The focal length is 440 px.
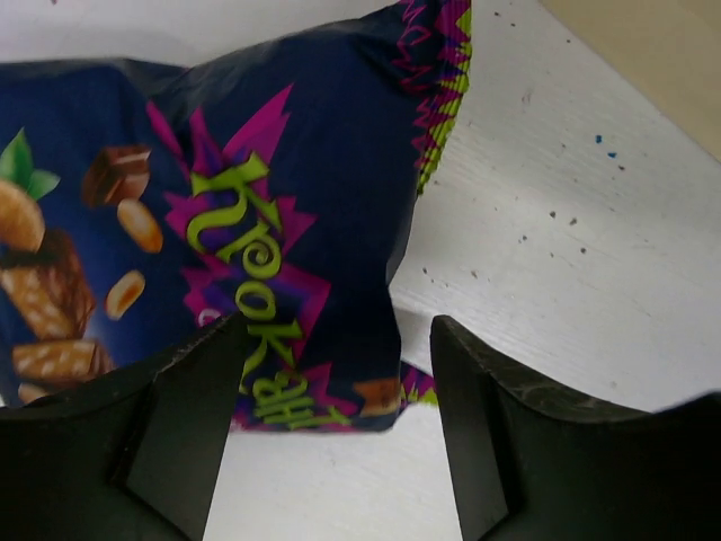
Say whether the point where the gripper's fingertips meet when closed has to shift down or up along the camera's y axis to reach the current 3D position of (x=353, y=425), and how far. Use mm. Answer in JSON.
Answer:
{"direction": "down", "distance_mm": 45}

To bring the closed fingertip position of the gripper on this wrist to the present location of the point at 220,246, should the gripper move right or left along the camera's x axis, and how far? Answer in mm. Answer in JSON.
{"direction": "left", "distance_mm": 40}

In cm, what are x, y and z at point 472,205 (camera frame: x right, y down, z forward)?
(5.5, -3.1, 20.1)

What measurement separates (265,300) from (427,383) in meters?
0.082

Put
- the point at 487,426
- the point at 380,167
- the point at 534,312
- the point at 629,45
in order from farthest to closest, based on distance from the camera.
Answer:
the point at 534,312
the point at 629,45
the point at 380,167
the point at 487,426

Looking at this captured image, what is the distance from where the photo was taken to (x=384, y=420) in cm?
17.8

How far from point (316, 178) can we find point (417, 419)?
15.6 centimetres

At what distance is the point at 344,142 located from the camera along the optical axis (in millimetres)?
129

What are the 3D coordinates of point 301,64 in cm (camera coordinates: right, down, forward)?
(-1.5, -6.2, 13.0)

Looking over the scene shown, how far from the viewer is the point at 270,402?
0.525 ft

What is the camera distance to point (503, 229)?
20.4 cm

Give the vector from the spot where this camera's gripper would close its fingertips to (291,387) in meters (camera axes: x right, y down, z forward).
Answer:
(-0.016, 0.023, 0.005)

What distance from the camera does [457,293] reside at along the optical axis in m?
0.214

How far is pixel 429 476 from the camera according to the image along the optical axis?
0.809ft

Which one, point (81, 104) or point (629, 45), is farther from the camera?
point (629, 45)

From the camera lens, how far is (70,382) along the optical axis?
162 mm

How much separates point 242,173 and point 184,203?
0.091 ft

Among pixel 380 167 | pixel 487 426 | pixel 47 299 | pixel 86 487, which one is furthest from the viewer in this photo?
pixel 47 299

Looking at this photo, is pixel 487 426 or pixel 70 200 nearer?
pixel 487 426

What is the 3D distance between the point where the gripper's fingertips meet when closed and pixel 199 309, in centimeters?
5.0

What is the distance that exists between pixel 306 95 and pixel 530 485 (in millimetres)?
112

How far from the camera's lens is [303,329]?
146 mm

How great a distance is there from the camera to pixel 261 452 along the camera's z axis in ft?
0.816

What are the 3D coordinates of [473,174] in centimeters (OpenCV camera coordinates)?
(5.4, -4.5, 19.7)

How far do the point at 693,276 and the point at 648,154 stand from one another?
63 millimetres

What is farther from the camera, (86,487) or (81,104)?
(81,104)

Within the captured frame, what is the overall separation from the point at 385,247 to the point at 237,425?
0.300ft
